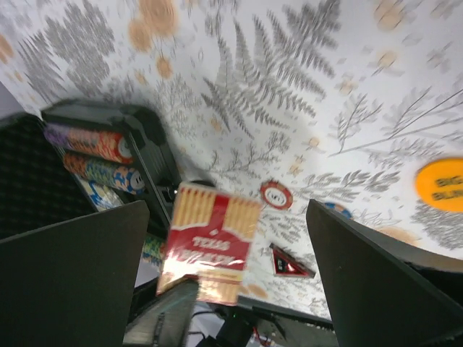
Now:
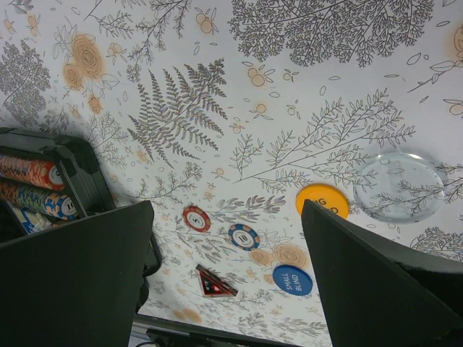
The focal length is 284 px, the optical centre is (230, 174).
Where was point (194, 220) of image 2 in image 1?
[274, 197]
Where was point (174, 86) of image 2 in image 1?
[266, 37]
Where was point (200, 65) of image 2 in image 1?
[304, 6]
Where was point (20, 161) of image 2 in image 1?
[88, 133]
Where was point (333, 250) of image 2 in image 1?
on the gripper
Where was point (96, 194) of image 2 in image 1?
[164, 167]
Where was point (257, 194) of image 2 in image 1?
[360, 169]
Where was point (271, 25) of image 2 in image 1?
out of view
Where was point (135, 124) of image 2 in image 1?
[211, 88]
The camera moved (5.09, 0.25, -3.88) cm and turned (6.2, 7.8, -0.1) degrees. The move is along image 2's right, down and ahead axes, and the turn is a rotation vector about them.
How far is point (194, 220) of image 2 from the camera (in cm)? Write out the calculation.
In image 1: (274, 197)
Lens distortion: small
With the camera's turn undone = (274, 197) rotated by (-6.2, -7.8, 0.1) degrees = (235, 228)
Disparity in x = 235 − 194 = 41 px
Pixels from centre = 235 − 230 = 5 px
Depth = (focal length × move right − pixels from centre × move ahead) / disparity = (284 × 5.09 − 5 × (-3.88)) / 41 = (1445.56 − (-19.4)) / 41 = 1464.96 / 41 = 35.7 cm
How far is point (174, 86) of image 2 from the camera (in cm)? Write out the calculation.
In image 1: (266, 37)
Lens distortion: small
With the camera's turn undone = (266, 37) rotated by (-6.2, -7.8, 0.1) degrees = (227, 74)
Disparity in x = 227 − 174 = 53 px
Pixels from centre = 227 − 230 = -3 px
Depth = (focal length × move right − pixels from centre × move ahead) / disparity = (284 × 5.09 − (-3) × (-3.88)) / 53 = (1445.56 − 11.64) / 53 = 1433.92 / 53 = 27.1 cm
